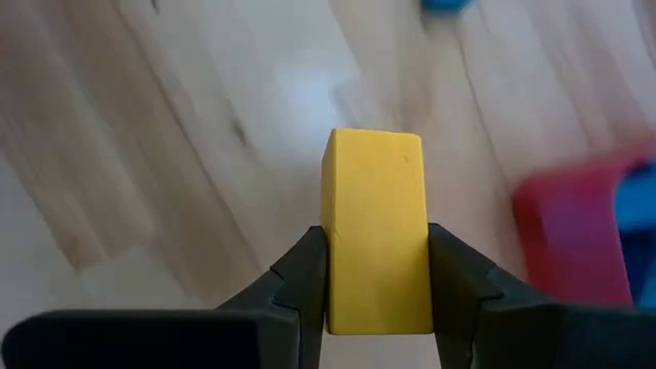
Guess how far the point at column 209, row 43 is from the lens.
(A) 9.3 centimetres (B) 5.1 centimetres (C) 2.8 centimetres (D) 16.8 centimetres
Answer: D
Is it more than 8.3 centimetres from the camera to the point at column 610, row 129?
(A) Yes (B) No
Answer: A
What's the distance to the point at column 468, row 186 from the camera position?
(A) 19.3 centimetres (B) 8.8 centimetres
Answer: A
